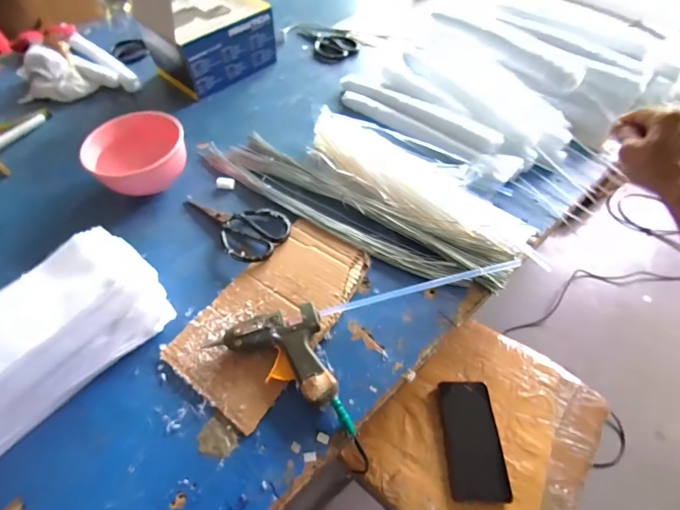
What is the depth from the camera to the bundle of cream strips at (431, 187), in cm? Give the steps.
Opposite edges: (316, 120), (549, 270)
Real span parallel to the image plane ≈ 42.1 cm
Apparent span = sqrt((549 - 316)^2 + (270 - 120)^2) = 277 px
Focal length ≈ 350 px
Distance from the camera = focal length * real span / apparent span = 350 * 42.1 / 277 = 53.2 cm
